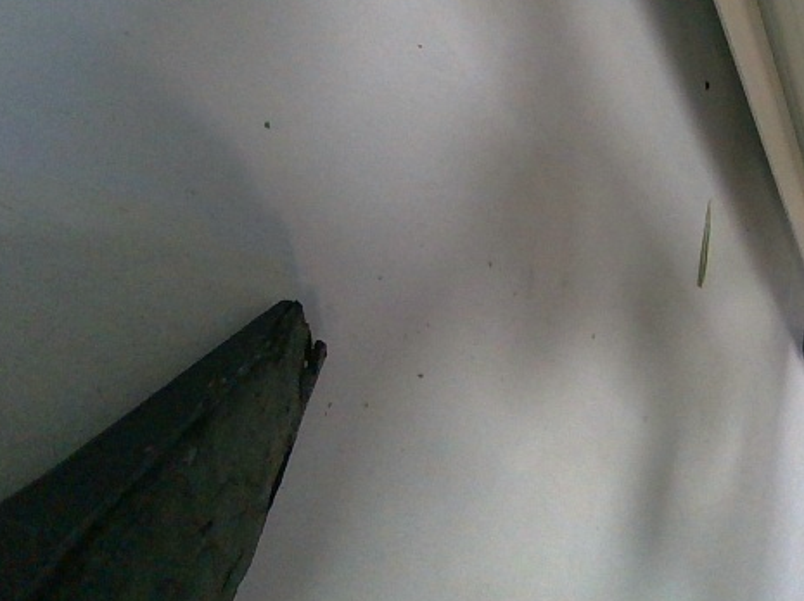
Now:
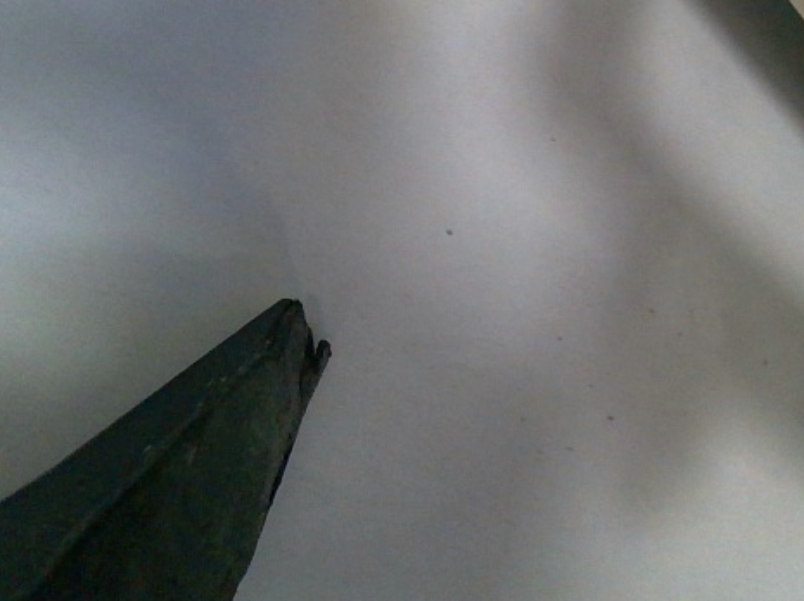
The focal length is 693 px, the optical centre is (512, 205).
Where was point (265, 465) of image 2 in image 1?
on the gripper
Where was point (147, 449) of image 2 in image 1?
on the gripper
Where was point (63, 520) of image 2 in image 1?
on the gripper
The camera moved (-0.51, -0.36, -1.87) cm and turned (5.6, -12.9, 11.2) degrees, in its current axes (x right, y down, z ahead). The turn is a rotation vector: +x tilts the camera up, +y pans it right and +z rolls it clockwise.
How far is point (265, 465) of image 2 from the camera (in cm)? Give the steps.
In image 1: it moves with the camera, so can't triangulate
Depth ≈ 8.7 cm
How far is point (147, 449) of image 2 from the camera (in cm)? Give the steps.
In image 1: it moves with the camera, so can't triangulate
Depth ≈ 6.8 cm
